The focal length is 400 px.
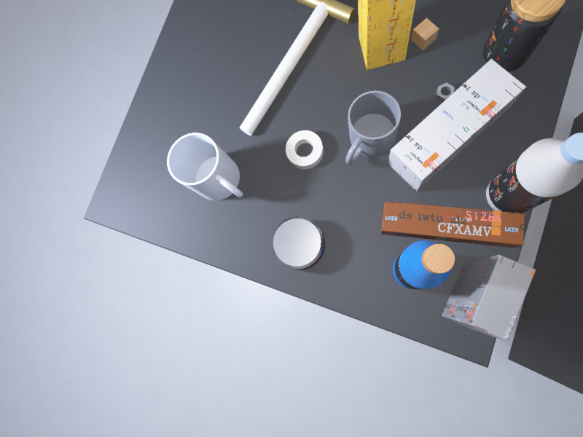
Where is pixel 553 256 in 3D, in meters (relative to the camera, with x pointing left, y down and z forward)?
(-0.847, 0.124, 1.292)

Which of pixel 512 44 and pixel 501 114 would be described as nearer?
pixel 512 44

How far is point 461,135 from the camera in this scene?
0.587 meters

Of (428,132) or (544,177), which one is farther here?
(428,132)

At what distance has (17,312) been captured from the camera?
175.7cm

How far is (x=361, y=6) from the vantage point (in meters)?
0.602

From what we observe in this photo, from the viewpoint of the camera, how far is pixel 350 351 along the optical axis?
58.49 inches

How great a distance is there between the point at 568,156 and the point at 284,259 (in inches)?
15.47

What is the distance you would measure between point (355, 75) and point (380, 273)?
1.144 ft

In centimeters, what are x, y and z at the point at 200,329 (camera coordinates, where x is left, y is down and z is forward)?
(36.3, 44.5, 159.9)

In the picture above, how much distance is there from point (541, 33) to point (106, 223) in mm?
768

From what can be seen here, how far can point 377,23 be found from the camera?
0.586 m

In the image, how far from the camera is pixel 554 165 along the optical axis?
450 millimetres

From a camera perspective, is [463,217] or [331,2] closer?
[463,217]

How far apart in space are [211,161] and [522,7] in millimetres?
521

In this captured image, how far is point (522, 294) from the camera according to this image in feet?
1.449

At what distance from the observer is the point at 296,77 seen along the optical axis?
28.59 inches
